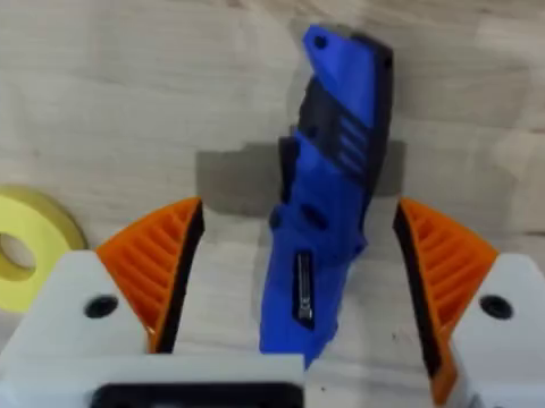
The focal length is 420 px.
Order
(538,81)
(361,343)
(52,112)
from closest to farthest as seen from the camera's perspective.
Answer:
(538,81) < (52,112) < (361,343)

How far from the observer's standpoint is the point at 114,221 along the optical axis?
0.933 feet

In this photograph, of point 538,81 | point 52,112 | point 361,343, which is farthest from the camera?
point 361,343

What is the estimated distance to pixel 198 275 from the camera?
29.3 centimetres

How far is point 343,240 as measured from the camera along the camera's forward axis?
230 mm

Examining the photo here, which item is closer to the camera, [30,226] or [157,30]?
[157,30]

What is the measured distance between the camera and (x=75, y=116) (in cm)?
26.0

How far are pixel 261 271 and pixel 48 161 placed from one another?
0.157m

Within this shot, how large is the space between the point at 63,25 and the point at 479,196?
0.268 m

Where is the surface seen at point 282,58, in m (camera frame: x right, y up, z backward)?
(0.006, 0.083, -0.235)

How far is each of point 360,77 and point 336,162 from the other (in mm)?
44

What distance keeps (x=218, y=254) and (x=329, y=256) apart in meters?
0.088

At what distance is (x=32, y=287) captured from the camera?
0.958 feet

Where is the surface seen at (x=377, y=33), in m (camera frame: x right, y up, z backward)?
(0.058, 0.094, -0.225)

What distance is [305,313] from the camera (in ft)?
0.781

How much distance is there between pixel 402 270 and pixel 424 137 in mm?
90

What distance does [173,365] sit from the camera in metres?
0.114

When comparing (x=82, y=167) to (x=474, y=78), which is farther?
(x=82, y=167)

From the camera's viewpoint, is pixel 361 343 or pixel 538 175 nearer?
pixel 538 175

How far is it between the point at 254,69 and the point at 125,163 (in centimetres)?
10.3

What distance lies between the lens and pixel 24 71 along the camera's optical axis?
0.831ft

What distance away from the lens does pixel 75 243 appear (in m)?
0.281

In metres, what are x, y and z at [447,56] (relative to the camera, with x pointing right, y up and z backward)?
(0.097, 0.082, -0.226)
